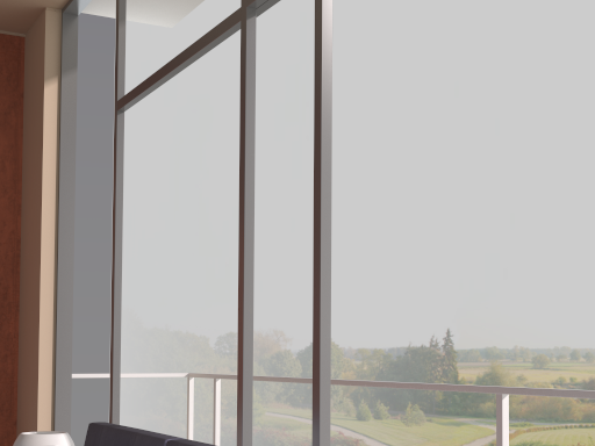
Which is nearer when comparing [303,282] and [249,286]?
[249,286]

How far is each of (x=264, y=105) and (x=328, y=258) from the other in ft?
68.5

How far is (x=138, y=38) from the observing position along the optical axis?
81.0 ft

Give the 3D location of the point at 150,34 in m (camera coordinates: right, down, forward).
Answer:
(-3.36, -4.33, 24.62)

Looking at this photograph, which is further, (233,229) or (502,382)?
(233,229)

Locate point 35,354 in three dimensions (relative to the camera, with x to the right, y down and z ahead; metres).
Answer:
(-1.47, 0.75, 5.92)

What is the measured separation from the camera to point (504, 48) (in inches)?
888

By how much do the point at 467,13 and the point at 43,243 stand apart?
60.1 ft

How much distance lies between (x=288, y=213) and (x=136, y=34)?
18.4 ft

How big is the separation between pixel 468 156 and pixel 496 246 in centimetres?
208

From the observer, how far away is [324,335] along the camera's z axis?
3034 millimetres

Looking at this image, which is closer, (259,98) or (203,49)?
(203,49)

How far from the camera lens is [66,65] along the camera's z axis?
6073mm

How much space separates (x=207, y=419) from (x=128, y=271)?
12.7ft

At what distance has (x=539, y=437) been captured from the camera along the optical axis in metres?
21.3

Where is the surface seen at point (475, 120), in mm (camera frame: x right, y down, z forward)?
(3898, -2247, 22492)

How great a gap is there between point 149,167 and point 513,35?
8732mm

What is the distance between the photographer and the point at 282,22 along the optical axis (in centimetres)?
2387

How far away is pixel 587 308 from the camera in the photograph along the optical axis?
21.4m

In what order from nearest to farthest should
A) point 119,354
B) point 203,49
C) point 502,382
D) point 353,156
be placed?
point 203,49 < point 119,354 < point 502,382 < point 353,156

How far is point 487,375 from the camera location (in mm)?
21725

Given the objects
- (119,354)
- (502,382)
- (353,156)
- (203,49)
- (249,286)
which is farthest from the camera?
(353,156)

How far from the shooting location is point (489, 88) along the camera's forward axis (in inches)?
886
